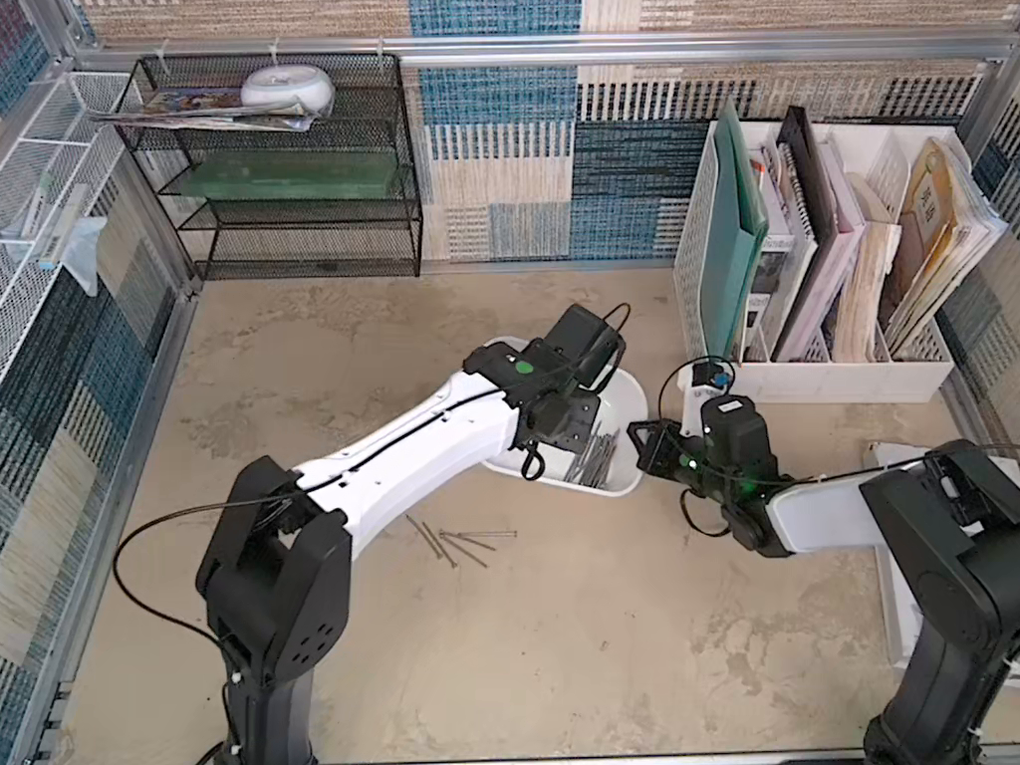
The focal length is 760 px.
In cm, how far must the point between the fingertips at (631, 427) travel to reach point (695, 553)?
17.2
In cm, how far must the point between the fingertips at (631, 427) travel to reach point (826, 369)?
27.0
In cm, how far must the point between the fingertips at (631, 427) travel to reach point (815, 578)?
28.2
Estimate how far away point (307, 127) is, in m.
0.835
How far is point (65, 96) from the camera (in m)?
0.909
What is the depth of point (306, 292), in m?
1.204
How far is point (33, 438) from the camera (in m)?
0.880
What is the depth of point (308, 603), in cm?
46.9
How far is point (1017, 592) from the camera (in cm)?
49.5
